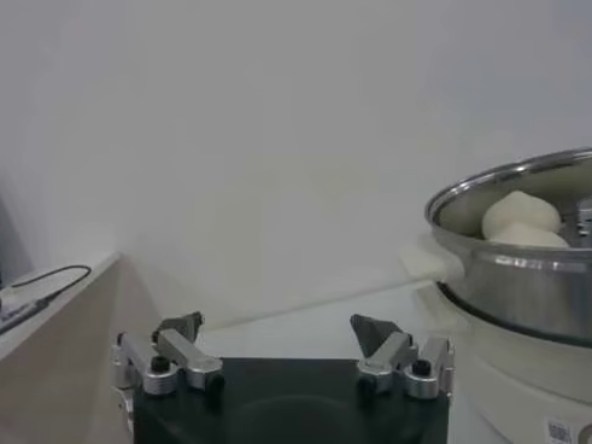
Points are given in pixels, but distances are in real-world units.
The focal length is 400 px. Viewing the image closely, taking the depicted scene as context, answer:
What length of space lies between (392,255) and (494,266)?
0.401 m

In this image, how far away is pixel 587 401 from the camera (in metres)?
0.320

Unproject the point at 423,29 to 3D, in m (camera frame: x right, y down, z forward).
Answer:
(0.197, -0.298, 0.631)

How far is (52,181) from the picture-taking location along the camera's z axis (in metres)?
0.702

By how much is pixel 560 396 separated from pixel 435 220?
0.182m

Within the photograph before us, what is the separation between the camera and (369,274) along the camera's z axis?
2.414 feet

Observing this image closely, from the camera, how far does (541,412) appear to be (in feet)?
1.147

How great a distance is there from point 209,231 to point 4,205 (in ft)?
1.324

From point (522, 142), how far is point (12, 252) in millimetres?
947

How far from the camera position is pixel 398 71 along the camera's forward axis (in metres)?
0.647

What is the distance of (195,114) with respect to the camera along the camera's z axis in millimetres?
670

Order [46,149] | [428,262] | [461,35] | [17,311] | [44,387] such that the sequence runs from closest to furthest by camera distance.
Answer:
[428,262] → [17,311] → [461,35] → [46,149] → [44,387]

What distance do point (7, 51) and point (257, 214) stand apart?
1.703ft

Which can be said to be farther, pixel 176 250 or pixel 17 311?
pixel 176 250

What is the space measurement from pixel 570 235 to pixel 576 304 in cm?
21.5

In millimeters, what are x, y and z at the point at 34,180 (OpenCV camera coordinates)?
(-491, -78, 702)

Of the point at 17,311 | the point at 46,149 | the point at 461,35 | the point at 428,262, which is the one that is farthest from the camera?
the point at 46,149

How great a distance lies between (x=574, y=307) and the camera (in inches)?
11.47

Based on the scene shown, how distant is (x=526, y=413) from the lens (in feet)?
1.189

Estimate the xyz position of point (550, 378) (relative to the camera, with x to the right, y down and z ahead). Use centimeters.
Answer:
(20.1, 12.4, 32.9)

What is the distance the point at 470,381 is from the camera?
0.427 meters

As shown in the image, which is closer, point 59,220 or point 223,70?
point 223,70

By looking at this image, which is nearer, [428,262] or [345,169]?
[428,262]
